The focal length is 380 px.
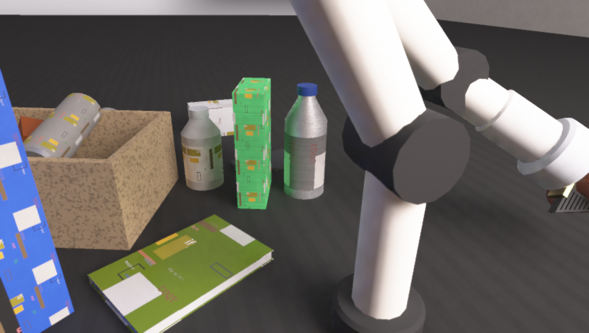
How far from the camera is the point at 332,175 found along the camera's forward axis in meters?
0.68

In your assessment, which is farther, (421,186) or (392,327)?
(392,327)

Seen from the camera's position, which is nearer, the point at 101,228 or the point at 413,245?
the point at 413,245

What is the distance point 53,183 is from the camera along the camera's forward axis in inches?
17.29

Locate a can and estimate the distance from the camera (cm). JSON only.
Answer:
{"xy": [64, 127], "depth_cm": 49.3}

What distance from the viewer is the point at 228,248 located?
462 millimetres

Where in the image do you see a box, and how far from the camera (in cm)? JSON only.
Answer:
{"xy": [252, 141], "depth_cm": 52.5}

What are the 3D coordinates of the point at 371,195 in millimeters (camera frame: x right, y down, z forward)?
(61, 23, 300)

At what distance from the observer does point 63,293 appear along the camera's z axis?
0.37 meters

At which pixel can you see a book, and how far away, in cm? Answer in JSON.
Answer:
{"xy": [178, 274], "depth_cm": 41.8}

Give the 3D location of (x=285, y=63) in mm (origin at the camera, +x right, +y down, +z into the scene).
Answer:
(-42, -461, 1696)

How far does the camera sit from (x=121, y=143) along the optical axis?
62.1cm

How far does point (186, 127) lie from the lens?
593mm

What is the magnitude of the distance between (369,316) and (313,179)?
0.901 feet

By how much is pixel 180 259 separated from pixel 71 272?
12.5 cm

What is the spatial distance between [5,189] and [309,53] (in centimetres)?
179.5

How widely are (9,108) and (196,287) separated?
23.5cm

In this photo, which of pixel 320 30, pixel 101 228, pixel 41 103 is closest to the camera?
pixel 320 30

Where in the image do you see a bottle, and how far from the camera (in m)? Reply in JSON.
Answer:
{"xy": [202, 150], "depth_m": 0.591}

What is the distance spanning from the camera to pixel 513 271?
0.45 metres

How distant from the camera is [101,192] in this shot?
0.44 m
